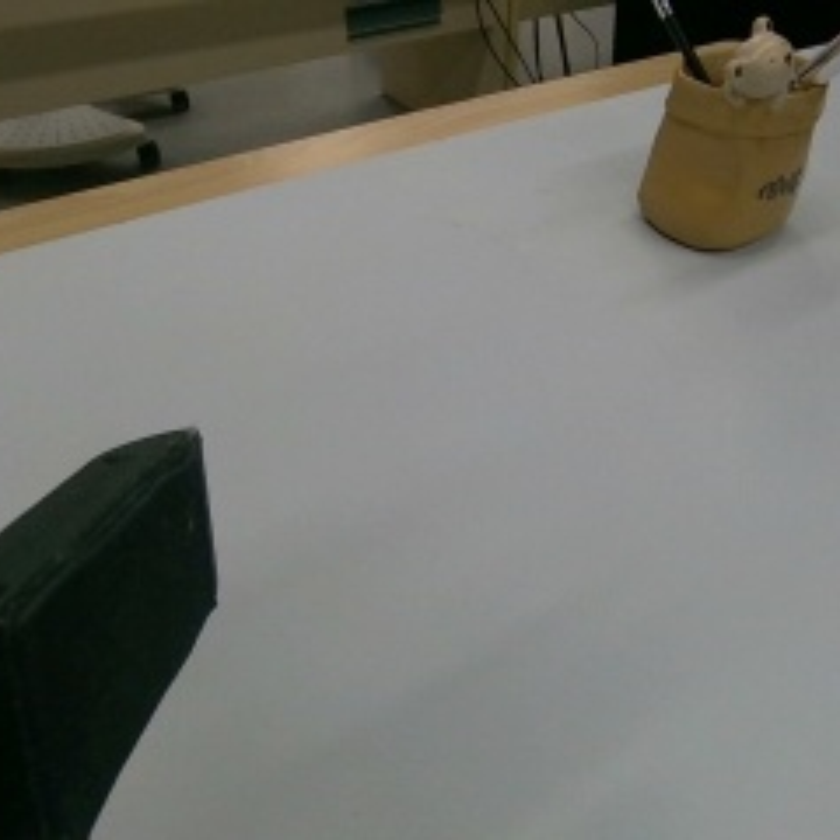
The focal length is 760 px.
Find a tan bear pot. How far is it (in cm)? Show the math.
Location: (726, 166)
Edge pixels: (702, 246), (744, 101)
Size in pixels = √((744 − 702)² + (246 − 101)²) = 151 px
True size ≈ 6.9 cm
Distance from the camera = focal length × true size ÷ size in pixels = 760 × 6.9 ÷ 151 = 34.7 cm
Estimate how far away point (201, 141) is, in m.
1.932
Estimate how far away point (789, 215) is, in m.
0.421
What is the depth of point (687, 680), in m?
0.217
